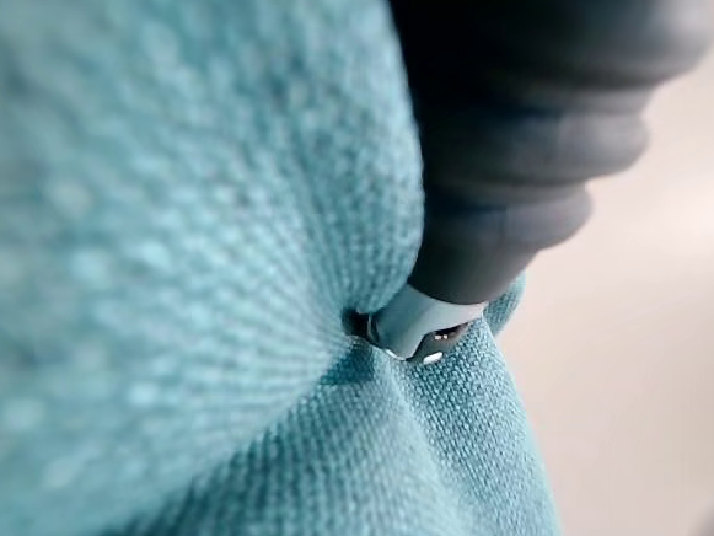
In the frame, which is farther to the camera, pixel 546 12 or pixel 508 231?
pixel 508 231

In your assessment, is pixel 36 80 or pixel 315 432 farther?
pixel 315 432

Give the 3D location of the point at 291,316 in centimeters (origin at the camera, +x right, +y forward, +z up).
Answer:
(-1.2, 6.8, -0.9)

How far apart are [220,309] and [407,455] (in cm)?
5.0

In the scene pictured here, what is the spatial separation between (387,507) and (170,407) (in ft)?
0.14

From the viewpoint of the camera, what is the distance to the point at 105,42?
39mm

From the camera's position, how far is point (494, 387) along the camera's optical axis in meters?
0.10

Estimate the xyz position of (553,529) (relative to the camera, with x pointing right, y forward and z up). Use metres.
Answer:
(0.056, 0.102, -0.074)

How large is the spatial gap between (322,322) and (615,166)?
6.0cm

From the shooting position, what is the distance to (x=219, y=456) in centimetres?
6.0

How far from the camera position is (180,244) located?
0.163 feet

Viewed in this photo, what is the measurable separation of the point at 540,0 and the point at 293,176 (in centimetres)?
3.9

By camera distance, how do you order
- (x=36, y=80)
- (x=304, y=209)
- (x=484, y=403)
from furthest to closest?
(x=484, y=403) > (x=304, y=209) > (x=36, y=80)

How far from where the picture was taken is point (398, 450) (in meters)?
0.08

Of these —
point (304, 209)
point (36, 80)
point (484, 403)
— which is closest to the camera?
point (36, 80)

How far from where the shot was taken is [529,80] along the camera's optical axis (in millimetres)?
53

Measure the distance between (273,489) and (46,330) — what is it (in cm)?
4.0

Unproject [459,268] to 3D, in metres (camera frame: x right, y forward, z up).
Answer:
(0.020, 0.074, 0.000)

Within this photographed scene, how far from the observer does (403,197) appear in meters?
0.07

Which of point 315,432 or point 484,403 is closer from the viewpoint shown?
point 315,432

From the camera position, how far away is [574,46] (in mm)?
48

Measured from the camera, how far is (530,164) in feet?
0.20

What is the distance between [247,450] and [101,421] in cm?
2.7
